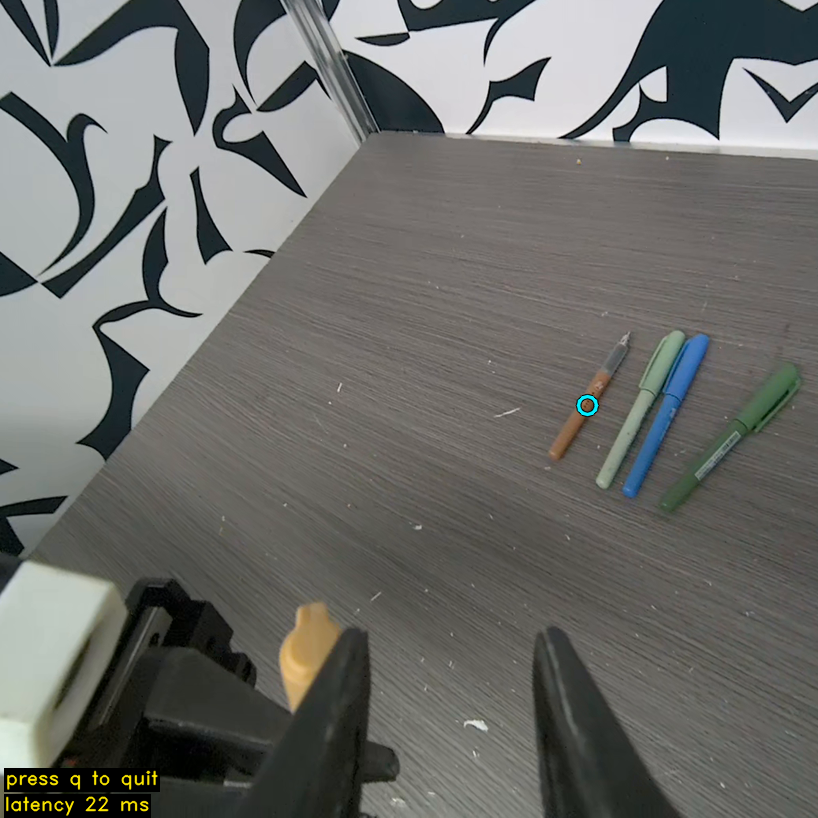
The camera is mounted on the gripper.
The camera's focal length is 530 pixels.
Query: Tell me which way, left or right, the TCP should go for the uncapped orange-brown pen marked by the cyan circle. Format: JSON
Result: {"answer": "right"}
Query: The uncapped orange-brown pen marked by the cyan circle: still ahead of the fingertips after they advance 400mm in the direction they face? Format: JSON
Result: {"answer": false}
